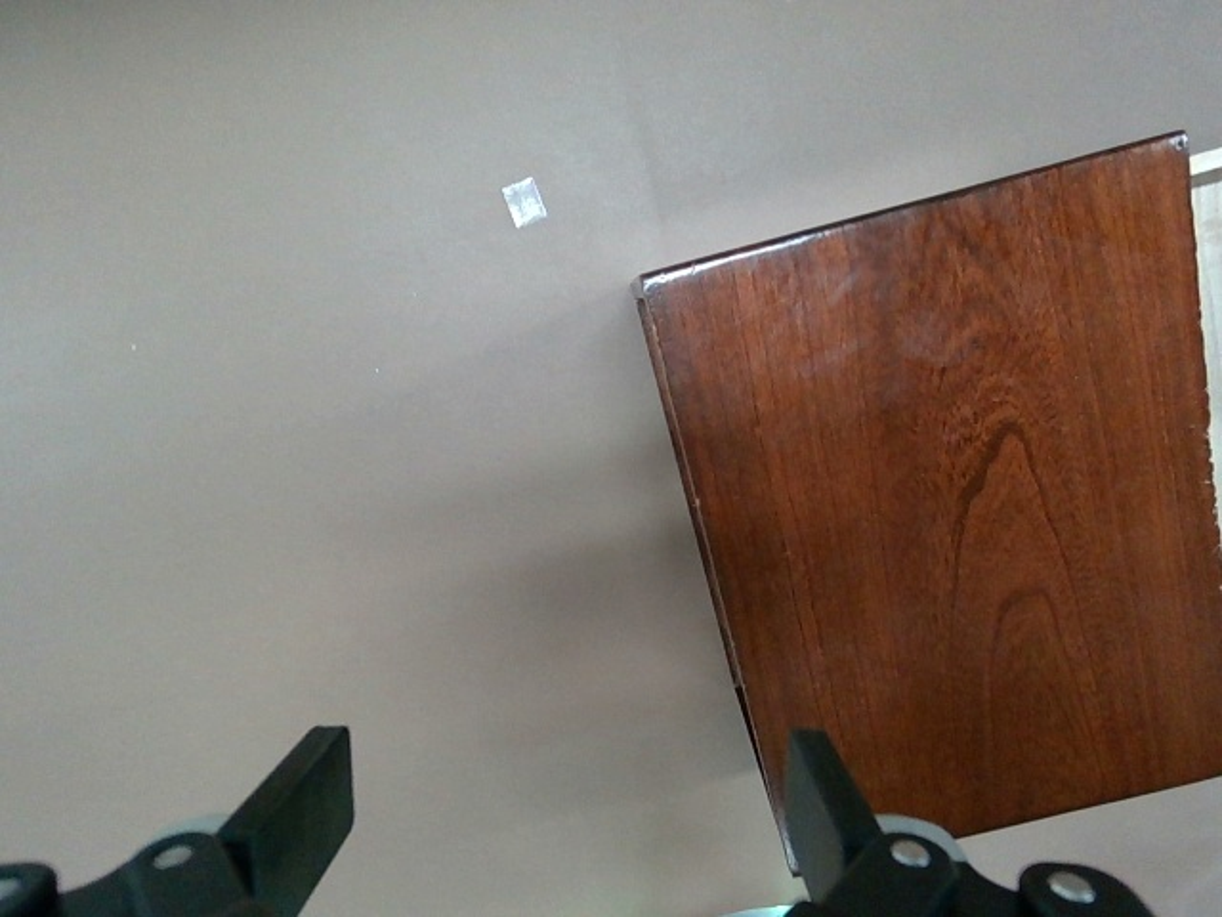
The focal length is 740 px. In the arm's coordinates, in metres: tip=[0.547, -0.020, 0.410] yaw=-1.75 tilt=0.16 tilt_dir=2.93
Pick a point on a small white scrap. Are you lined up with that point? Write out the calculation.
Small white scrap: pixel (524, 199)
Where the gripper would land: (605, 419)
Offset right in the image ≈ -0.053 m
Offset up in the image ≈ 0.159 m
Image right, in the arm's axes = (cos(yaw), sin(yaw)) = (cos(-1.75), sin(-1.75)) = (-0.178, -0.984)
Image up, in the arm's axes = (-sin(yaw), cos(yaw)) = (0.984, -0.178)
Move = offset right × image right + offset up × image up = -0.053 × (-0.178, -0.984) + 0.159 × (0.984, -0.178) = (0.166, 0.024) m
Target = tip + move = (0.547, -0.020) + (0.166, 0.024) = (0.713, 0.004) m
Distance to move = √(0.166² + 0.024²) = 0.168 m
Lined up (within 0.02 m)? 0.168 ≥ 0.02, so no
